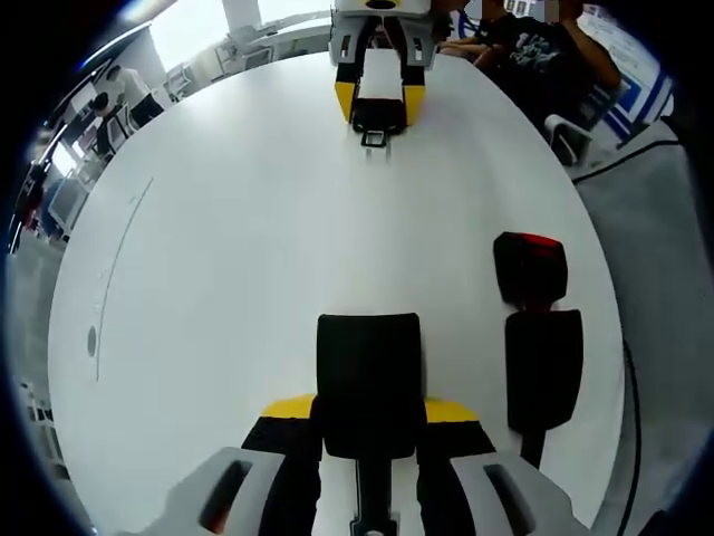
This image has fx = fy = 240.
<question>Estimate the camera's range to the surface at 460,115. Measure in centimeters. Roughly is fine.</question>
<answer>21 cm.</answer>
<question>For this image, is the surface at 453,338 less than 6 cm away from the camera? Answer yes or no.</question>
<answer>No.</answer>
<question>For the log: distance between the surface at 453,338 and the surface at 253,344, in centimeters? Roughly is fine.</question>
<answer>12 cm.</answer>
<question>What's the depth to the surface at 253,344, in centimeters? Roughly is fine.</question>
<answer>13 cm.</answer>
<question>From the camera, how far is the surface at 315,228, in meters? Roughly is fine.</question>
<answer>0.16 m.</answer>
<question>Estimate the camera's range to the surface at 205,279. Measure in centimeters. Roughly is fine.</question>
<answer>15 cm.</answer>
